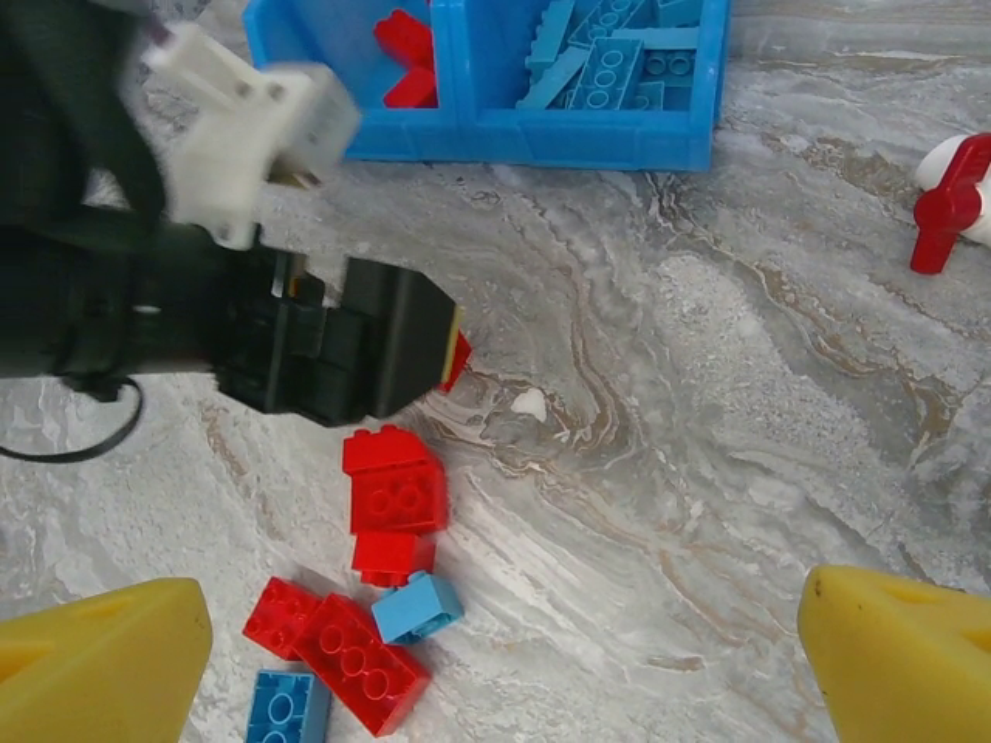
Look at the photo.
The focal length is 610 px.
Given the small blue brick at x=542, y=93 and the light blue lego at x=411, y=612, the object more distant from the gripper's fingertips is the small blue brick.
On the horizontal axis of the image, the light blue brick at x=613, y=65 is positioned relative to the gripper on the right.
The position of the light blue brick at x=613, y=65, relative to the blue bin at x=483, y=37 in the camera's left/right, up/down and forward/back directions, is 8.3 cm to the right, 0.9 cm down and 1.5 cm forward.
